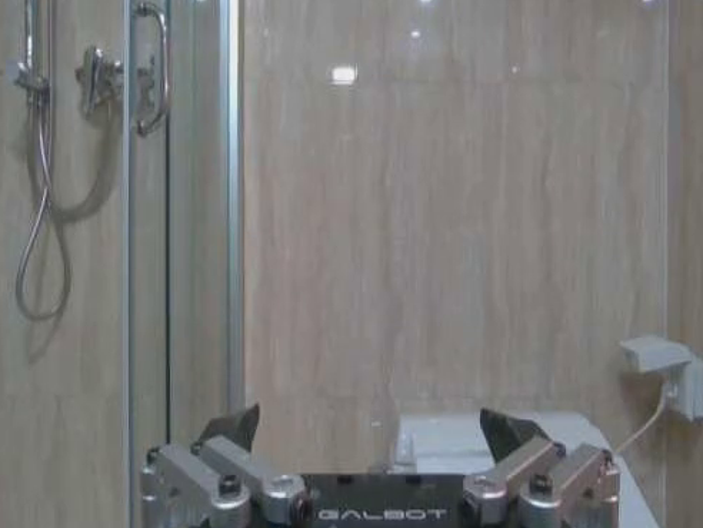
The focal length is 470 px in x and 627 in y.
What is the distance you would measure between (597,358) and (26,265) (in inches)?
54.24

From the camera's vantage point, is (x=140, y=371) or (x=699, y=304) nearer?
(x=140, y=371)

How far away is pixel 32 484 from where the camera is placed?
106.8 centimetres

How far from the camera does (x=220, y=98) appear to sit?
1.105m

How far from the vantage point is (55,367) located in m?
1.085

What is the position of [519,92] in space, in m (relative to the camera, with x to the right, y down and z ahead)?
(0.413, -0.319, 1.147)

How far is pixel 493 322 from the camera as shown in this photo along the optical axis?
1.114 meters

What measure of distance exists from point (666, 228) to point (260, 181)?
3.263 ft

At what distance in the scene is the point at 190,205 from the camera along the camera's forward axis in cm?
89.7

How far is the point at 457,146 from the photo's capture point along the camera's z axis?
1.143 meters

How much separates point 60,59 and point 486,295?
3.666 ft

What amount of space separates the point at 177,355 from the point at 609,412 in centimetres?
96.2

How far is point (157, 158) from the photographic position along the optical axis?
748 millimetres

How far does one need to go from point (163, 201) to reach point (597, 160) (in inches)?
39.14

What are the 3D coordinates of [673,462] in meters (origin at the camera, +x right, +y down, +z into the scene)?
(0.788, 0.366, 1.115)

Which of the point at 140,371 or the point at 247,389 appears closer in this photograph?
the point at 140,371

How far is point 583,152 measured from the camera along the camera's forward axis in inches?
44.63

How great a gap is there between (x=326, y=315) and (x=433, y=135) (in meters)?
0.426

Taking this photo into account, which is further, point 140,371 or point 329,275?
point 329,275

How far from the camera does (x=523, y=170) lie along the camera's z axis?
44.71 inches

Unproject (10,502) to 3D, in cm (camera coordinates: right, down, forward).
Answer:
(-80.4, 42.1, 106.5)
